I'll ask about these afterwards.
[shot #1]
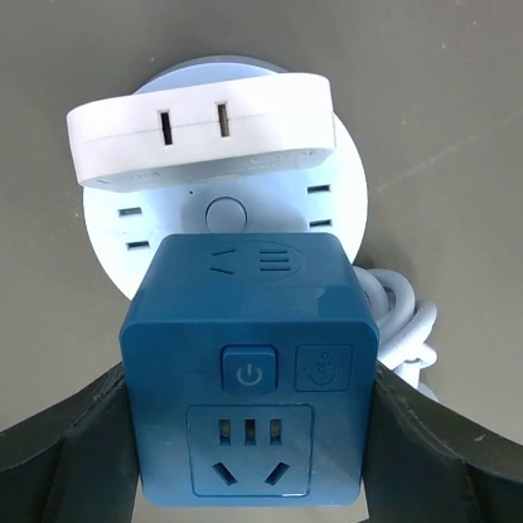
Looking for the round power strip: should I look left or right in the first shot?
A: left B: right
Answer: A
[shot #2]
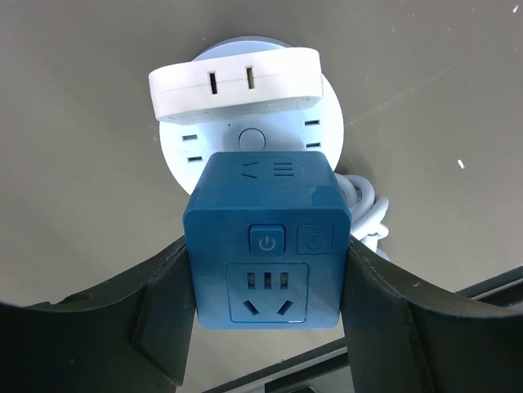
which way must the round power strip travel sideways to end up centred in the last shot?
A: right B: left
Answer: A
